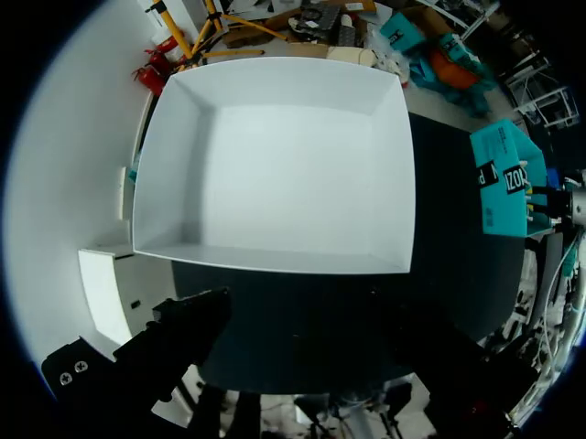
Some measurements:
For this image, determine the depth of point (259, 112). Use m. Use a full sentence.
Point (259, 112) has a depth from the camera of 0.337 m.

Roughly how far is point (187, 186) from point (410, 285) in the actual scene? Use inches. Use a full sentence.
The distance from point (187, 186) to point (410, 285) is 20.0 in.

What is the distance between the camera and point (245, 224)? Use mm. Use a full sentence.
Point (245, 224) is at a depth of 342 mm.

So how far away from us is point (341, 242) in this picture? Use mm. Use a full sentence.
Looking through the camera, point (341, 242) is about 345 mm away.

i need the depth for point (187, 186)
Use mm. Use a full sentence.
In this image, the depth of point (187, 186) is roughly 338 mm.

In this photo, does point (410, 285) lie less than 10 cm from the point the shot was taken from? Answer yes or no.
no

